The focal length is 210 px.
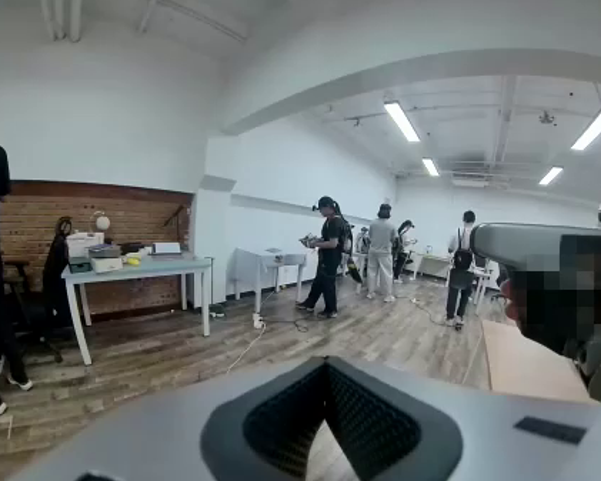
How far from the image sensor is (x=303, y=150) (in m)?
3.303

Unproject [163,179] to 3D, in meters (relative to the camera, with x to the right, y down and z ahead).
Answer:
(-1.361, -0.615, 1.947)

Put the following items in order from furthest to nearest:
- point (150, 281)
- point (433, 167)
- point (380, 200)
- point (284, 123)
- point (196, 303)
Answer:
point (380, 200) → point (433, 167) → point (284, 123) → point (196, 303) → point (150, 281)

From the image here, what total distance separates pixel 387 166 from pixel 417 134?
291.7 centimetres

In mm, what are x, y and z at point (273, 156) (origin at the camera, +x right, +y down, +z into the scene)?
(-388, -1176, 2916)

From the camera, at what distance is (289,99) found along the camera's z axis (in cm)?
142.9

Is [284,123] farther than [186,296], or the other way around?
[284,123]

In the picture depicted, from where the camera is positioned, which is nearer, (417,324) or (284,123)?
(417,324)

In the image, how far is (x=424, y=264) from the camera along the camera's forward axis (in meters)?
5.584

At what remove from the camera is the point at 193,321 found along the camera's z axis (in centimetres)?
213.1

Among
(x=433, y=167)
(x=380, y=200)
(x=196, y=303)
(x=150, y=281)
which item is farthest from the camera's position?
(x=380, y=200)

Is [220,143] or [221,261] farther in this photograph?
[221,261]

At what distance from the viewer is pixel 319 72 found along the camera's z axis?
47.34 inches

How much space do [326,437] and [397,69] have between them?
2114 millimetres

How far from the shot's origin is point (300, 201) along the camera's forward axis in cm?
346.4

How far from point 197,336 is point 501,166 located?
706.3 centimetres

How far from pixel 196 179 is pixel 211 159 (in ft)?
0.944

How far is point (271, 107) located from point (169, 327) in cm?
223.2

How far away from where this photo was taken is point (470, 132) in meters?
3.050

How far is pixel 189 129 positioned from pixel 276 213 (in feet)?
5.356

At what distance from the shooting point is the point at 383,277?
3.449 metres

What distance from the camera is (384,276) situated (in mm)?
3425

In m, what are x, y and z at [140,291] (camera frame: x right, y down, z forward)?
(-1.707, 0.517, 1.996)
